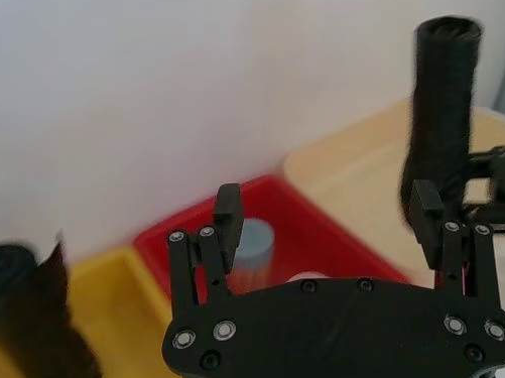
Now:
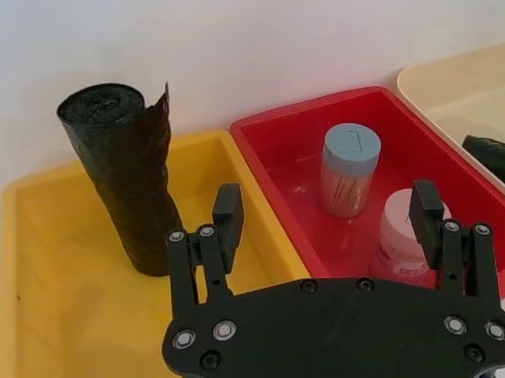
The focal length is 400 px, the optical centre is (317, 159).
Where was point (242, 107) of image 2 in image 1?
[142, 220]
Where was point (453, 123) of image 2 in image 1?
[343, 191]
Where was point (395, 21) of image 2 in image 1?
[272, 119]
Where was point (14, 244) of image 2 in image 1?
out of view
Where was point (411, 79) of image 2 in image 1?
[298, 161]
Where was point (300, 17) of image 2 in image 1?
[184, 134]
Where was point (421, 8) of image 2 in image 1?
[293, 104]
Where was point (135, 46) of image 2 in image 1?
[24, 192]
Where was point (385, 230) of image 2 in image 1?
hidden
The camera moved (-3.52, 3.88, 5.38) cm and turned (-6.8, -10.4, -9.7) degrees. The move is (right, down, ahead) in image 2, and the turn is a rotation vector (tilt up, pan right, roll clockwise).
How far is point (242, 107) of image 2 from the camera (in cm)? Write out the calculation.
Same point in image 1: (142, 220)
Lens distortion: small
Without the rotation = (142, 220) rotated by (6.8, 10.4, 9.7) degrees = (220, 148)
Shift in y = 148 − 107 = 41 px
Pixels from centre = 148 − 159 = -11 px
Depth = (focal length × move down − pixels from centre × move ahead) ÷ shift = (400 × 3.88 − (-11) × 5.38) ÷ 41 = (1552 − (-59.18)) ÷ 41 = 1611.18 ÷ 41 = 39.3 cm
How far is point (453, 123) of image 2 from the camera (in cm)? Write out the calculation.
Same point in image 1: (343, 191)
Lens distortion: small
Without the rotation = (343, 191) rotated by (6.8, 10.4, 9.7) degrees = (415, 154)
Shift in x = 415 − 453 = -38 px
Pixels from centre = 415 − 317 = 98 px
Depth = (focal length × move right − pixels from centre × move ahead) ÷ shift = (400 × (-3.52) − 98 × 5.38) ÷ (-38) = (-1408 − 527.24) ÷ (-38) = -1935.24 ÷ (-38) = 50.9 cm
